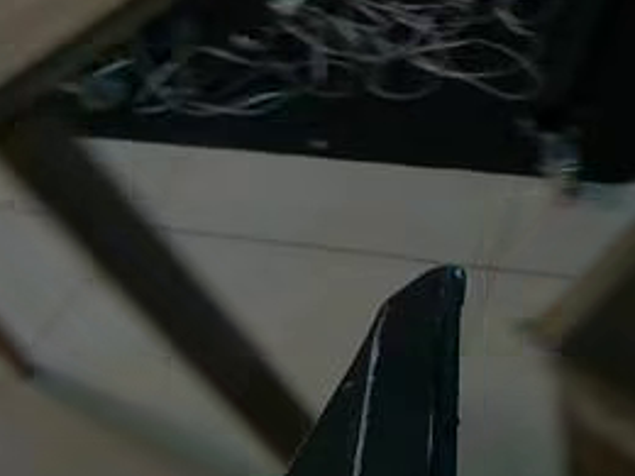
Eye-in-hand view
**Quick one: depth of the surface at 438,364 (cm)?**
It's 8.6 centimeters away.

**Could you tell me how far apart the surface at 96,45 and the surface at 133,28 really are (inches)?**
The distance is about 0.9 inches.

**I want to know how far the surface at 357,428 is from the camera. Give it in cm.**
Roughly 8.1 centimeters.

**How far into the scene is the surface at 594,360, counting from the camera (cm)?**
It's about 45.4 centimeters away.

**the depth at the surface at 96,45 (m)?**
0.464 meters from the camera.

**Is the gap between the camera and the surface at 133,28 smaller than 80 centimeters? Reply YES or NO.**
YES.

